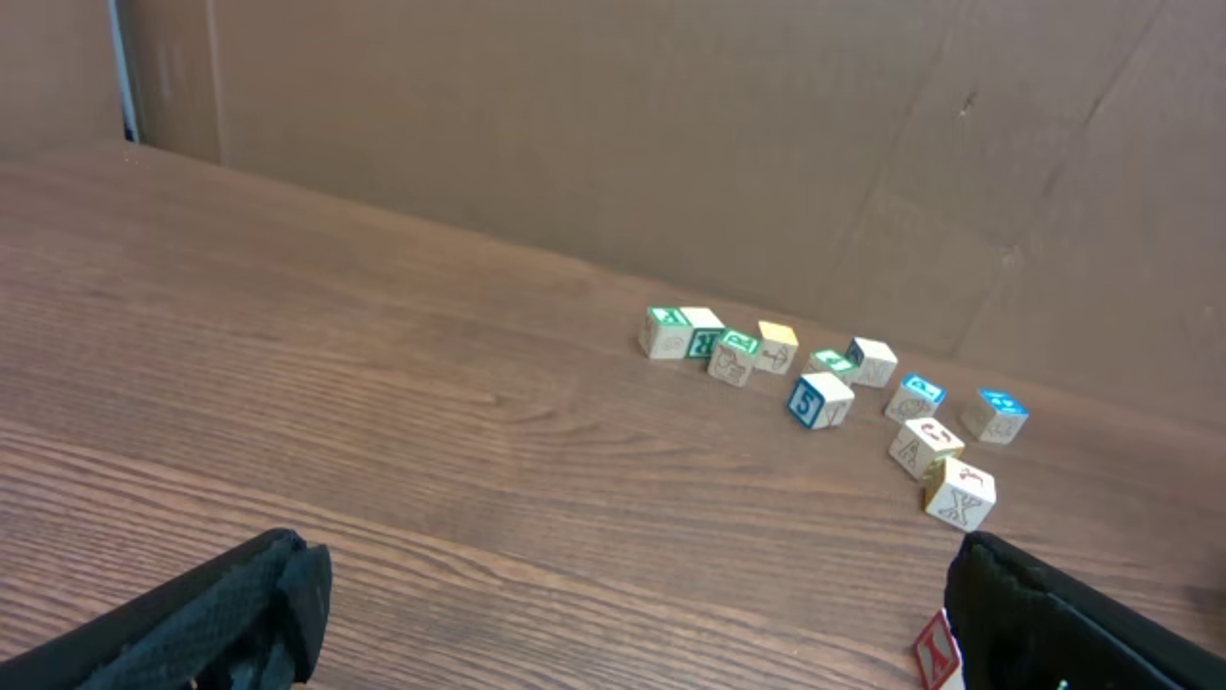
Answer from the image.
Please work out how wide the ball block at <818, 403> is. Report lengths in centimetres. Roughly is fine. Something like 4 centimetres.
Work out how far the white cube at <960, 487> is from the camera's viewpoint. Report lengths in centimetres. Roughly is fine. About 38 centimetres.
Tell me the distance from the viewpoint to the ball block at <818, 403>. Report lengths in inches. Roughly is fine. Somewhere near 18 inches.
